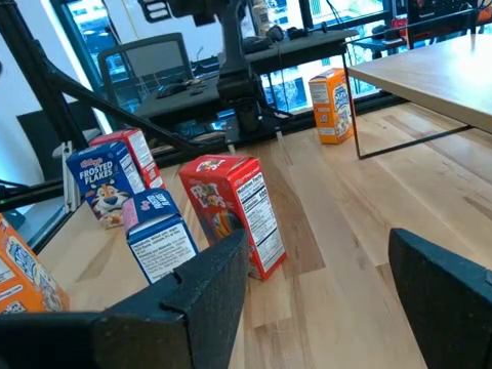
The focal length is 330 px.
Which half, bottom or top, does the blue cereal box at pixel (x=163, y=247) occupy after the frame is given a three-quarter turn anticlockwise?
Top
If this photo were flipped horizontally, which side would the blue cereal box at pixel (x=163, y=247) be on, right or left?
Right
